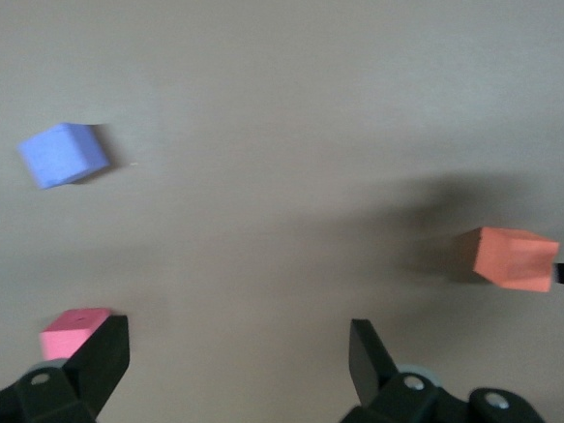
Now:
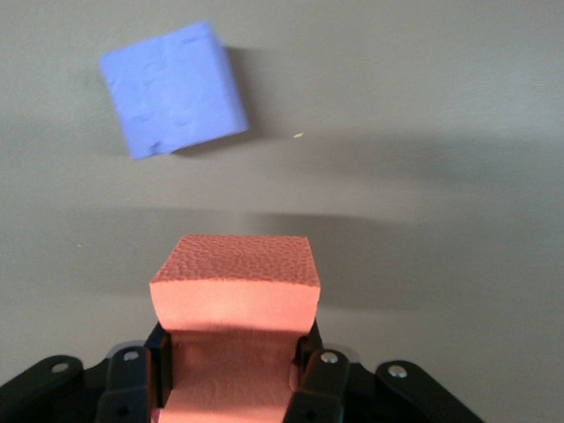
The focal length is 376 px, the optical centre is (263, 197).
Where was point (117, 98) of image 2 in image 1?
[28, 162]
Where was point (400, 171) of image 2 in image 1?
[190, 173]
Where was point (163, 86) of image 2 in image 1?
[48, 154]
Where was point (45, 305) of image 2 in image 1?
[16, 281]
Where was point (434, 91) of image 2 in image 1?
[197, 130]
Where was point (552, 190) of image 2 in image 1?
[271, 170]
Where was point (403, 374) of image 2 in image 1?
on the gripper
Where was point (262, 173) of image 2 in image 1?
[120, 186]
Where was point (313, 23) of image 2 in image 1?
[129, 106]
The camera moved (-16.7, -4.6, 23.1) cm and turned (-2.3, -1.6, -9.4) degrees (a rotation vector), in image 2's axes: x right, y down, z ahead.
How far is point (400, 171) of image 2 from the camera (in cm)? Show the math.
Match in image 1: (190, 173)
Lens distortion: small
Corrected for the turn = (190, 173) rotated by (2.3, 1.6, 9.4) degrees = (207, 147)
Disparity in x = 207 − 400 = -193 px
Pixels from centre = 207 − 263 = -56 px
Depth = (focal length × move right − pixels from centre × move ahead) ÷ disparity = (376 × (-16.7) − (-56) × 23.1) ÷ (-193) = (-6279.2 − (-1293.6)) ÷ (-193) = -4985.6 ÷ (-193) = 25.8 cm
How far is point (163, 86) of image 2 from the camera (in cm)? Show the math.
Match in image 1: (48, 154)
Lens distortion: small
Corrected for the turn = (48, 154) rotated by (2.3, 1.6, 9.4) degrees = (71, 106)
Disparity in x = 71 − 163 = -92 px
Pixels from centre = 71 − 263 = -192 px
Depth = (focal length × move right − pixels from centre × move ahead) ÷ disparity = (376 × (-16.7) − (-192) × 23.1) ÷ (-92) = (-6279.2 − (-4435.2)) ÷ (-92) = -1844 ÷ (-92) = 20.0 cm
